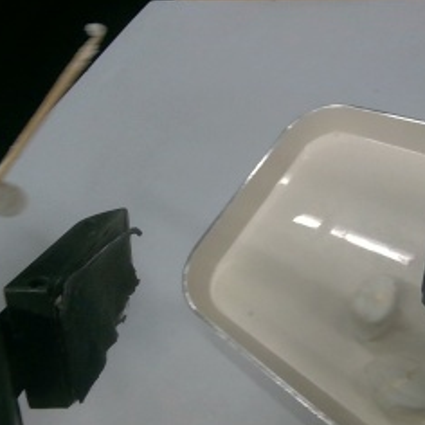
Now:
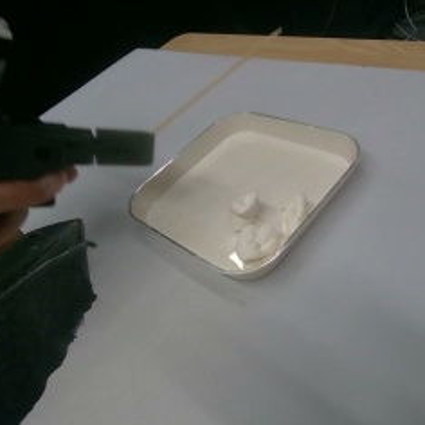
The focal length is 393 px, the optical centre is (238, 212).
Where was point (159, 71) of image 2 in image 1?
[185, 31]
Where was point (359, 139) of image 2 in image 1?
out of view
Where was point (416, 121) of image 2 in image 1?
out of view
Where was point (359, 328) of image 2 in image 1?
out of view
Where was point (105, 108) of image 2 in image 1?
[124, 98]
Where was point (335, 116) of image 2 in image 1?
out of view
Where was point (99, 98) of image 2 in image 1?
[115, 81]
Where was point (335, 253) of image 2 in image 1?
out of view
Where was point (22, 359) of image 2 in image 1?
on the gripper
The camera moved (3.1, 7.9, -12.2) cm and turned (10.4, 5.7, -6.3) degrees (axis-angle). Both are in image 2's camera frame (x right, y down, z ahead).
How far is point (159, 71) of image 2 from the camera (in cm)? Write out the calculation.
Same point in image 1: (185, 31)
Lens distortion: small
With the camera's turn undone = (185, 31) rotated by (-10.4, -5.7, 6.3) degrees = (165, 103)
Parallax in y = 103 - 71 = 32 px
Pixels from centre = 103 - 212 = -109 px
Depth = (focal length * move down - pixels from centre * move ahead) / parallax = (393 * 7.9 - (-109) * (-12.2)) / 32 = (3104.7 - 1329.8) / 32 = 1774.9 / 32 = 55.5 cm
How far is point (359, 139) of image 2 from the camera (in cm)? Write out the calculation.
Same point in image 1: out of view, so can't triangulate
Depth: about 32.7 cm
